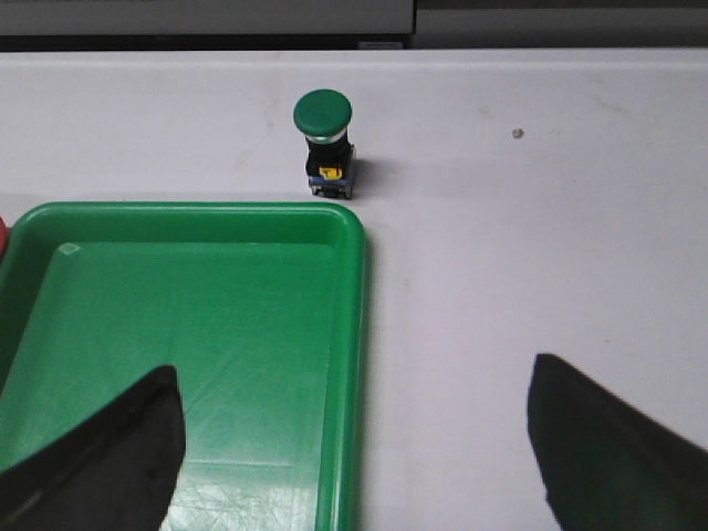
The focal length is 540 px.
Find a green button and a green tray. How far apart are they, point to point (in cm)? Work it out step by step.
Green button: pixel (323, 111), depth ≈ 34.7 cm
Green tray: pixel (237, 293), depth ≈ 37.2 cm
Offset in the image plane ≈ 13.3 cm
Depth offset = 37.2 - 34.7 = 2.5 cm
Distance = sqrt(offset in the image plane^2 + depth offset^2) = sqrt(13.3^2 + 2.5^2) = 13.5 cm
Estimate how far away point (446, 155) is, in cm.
41.7
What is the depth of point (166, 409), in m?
0.105
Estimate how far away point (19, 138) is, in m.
0.463
